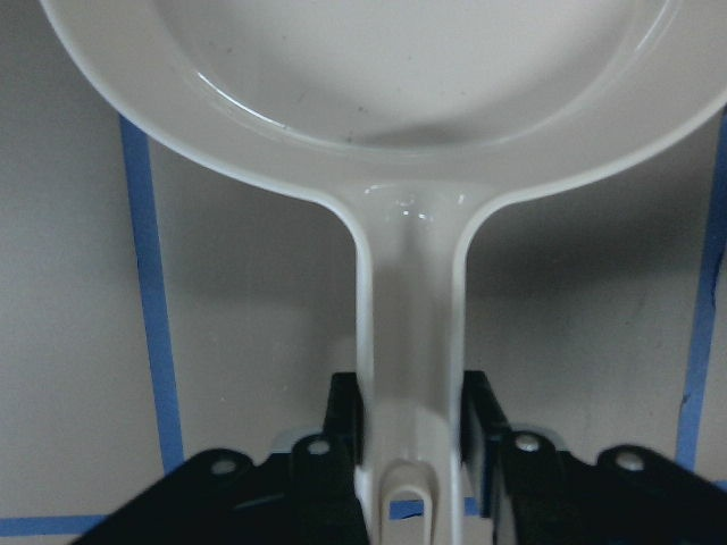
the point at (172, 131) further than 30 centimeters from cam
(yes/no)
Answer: no
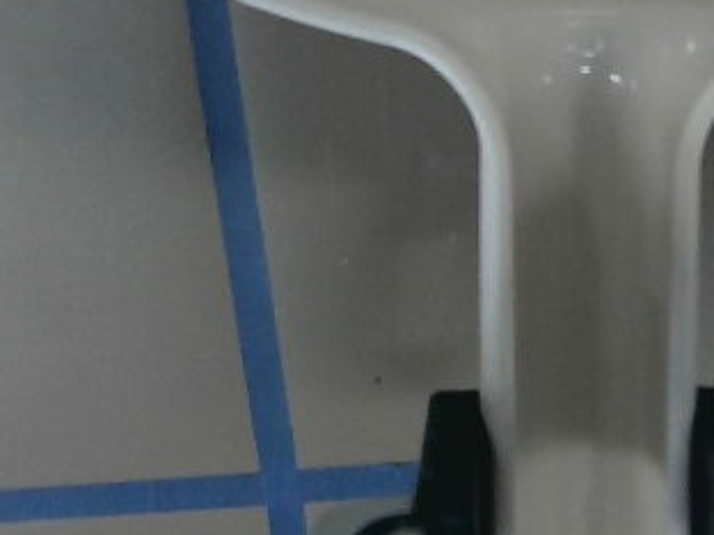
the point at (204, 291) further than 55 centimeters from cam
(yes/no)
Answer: no
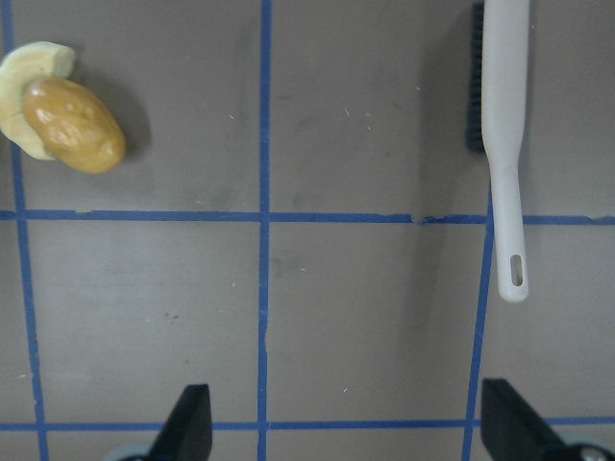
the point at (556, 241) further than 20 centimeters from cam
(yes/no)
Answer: yes
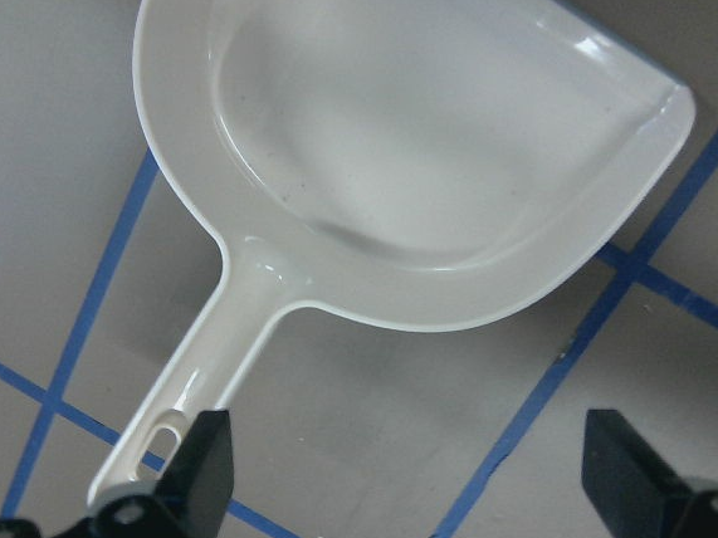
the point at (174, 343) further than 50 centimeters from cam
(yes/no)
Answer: no
